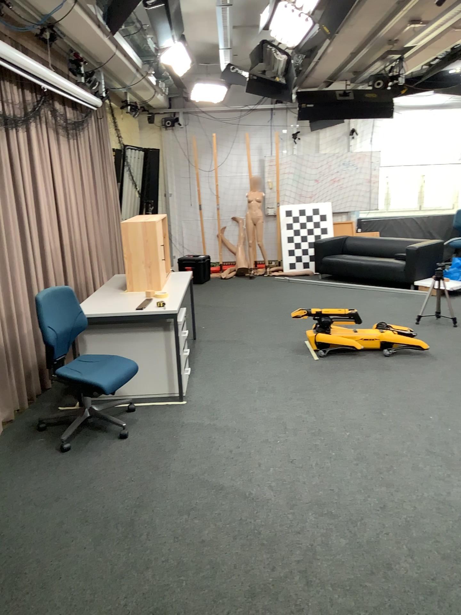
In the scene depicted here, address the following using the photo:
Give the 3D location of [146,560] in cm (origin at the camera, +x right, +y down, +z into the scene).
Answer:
(-37, 114, 225)

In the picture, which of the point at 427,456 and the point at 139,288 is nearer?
the point at 427,456

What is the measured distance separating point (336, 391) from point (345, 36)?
9.69ft

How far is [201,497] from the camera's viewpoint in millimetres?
2691

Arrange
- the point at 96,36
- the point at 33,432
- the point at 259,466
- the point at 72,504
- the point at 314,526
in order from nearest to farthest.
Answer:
the point at 314,526
the point at 72,504
the point at 259,466
the point at 33,432
the point at 96,36

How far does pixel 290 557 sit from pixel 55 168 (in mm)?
3693

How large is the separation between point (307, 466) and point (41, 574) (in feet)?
4.87

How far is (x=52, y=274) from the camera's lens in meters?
4.38

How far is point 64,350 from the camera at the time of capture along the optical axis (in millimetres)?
3500

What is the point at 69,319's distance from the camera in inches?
137

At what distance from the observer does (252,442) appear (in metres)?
3.25

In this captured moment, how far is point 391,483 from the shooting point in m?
2.75

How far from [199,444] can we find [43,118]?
9.72ft

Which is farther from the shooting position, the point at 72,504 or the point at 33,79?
the point at 33,79

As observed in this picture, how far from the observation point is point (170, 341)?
3.81m

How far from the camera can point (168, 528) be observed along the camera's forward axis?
245cm

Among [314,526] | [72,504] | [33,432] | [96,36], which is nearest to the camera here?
[314,526]

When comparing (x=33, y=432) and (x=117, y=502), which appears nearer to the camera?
(x=117, y=502)

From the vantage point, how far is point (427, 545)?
228 centimetres

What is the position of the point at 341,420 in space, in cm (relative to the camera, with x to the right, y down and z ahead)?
(76, 82, 349)

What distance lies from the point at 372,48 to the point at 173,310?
314cm

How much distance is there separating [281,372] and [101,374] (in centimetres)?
167

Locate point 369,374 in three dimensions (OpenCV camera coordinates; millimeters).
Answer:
(1175, 620, 4277)
